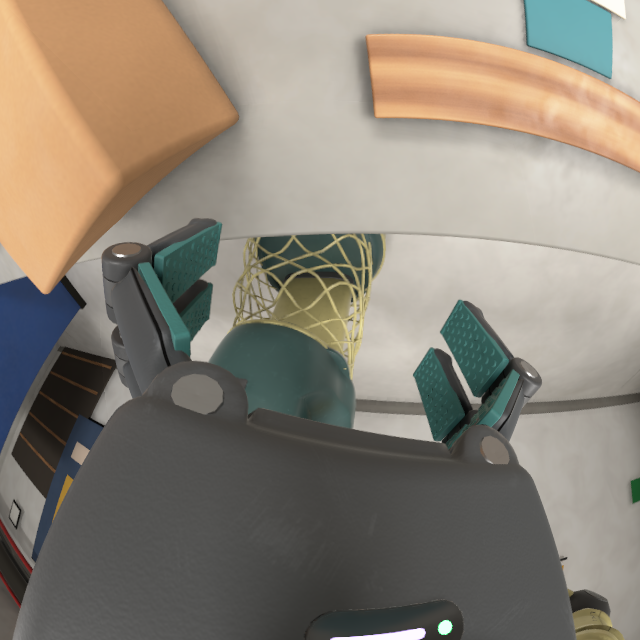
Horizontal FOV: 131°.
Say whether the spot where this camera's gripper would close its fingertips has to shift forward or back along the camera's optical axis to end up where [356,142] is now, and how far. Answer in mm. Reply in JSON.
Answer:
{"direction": "forward", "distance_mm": 131}

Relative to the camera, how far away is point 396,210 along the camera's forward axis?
1.030 feet

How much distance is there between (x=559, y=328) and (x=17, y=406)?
14.081ft

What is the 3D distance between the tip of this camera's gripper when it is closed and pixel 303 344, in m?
0.505

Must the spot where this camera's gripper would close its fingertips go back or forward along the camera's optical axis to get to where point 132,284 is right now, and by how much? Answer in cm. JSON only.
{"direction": "back", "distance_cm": 7.0}

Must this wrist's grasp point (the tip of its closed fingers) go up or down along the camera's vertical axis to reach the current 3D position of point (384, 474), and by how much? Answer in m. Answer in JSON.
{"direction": "down", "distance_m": 0.027}

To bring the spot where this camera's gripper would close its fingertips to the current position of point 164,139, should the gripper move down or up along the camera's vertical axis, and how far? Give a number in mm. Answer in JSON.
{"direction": "up", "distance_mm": 128}

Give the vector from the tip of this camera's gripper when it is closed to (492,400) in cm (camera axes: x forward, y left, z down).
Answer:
(-6.6, -4.1, 2.7)

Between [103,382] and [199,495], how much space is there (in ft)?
13.812

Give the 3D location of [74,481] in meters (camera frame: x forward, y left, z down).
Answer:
(0.020, 0.029, 0.019)

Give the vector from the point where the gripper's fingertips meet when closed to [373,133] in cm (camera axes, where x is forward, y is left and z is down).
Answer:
(11.9, -5.2, -19.2)

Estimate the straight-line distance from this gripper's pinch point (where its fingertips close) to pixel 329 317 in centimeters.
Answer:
84.8

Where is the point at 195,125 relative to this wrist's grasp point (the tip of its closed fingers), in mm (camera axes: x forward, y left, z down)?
(55, 113, -162)

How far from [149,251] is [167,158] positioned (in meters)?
0.160

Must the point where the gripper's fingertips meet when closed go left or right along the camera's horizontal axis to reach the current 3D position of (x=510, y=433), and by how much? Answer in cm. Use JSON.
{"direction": "right", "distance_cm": 4.7}

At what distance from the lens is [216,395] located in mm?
39

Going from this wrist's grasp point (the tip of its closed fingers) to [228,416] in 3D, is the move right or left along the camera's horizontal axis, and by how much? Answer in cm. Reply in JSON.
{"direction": "left", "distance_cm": 1.8}

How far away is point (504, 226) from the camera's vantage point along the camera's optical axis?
290 mm

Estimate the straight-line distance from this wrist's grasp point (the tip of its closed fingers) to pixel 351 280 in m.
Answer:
1.013

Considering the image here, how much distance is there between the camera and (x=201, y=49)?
0.184 m
